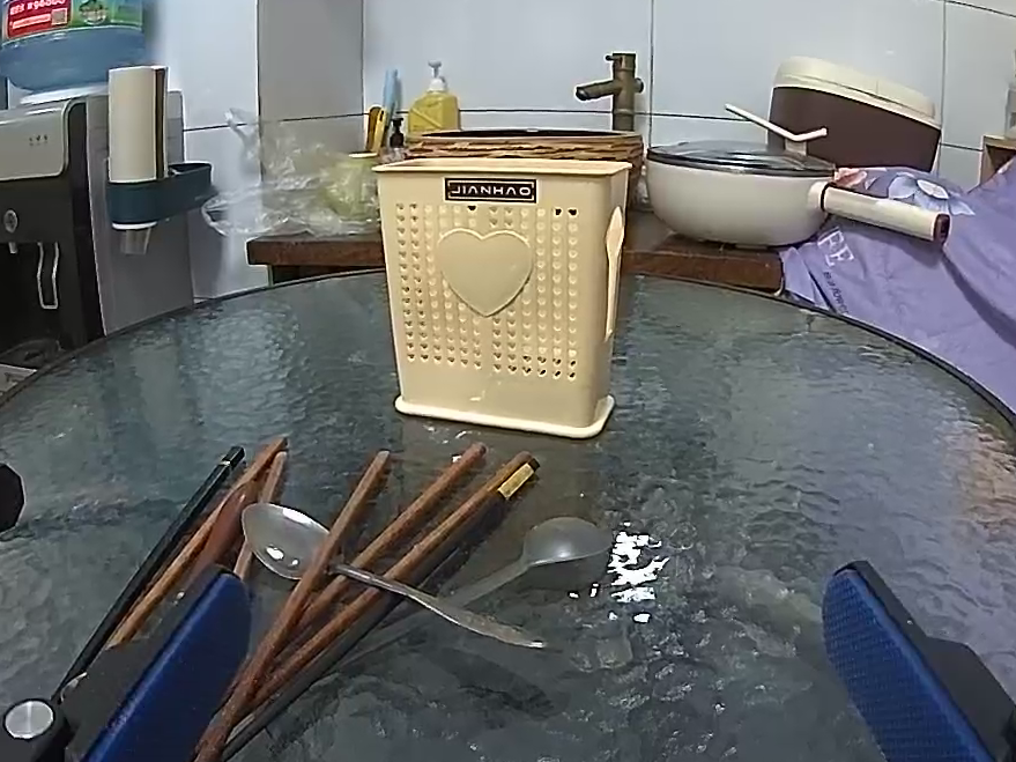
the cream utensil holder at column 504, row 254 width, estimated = 13.6 cm.
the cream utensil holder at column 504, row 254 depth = 39.2 cm.
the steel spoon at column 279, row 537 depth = 29.5 cm.
